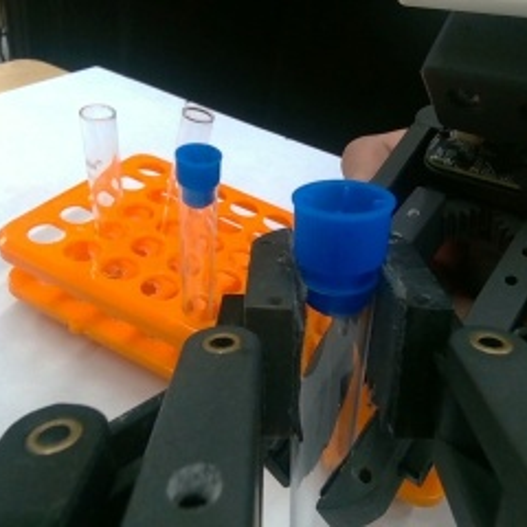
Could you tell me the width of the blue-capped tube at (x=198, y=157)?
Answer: That'd be about 13mm.
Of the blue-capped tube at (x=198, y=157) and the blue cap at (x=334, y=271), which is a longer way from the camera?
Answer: That's the blue-capped tube.
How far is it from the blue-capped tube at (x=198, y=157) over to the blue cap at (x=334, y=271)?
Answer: I'd say 95mm.
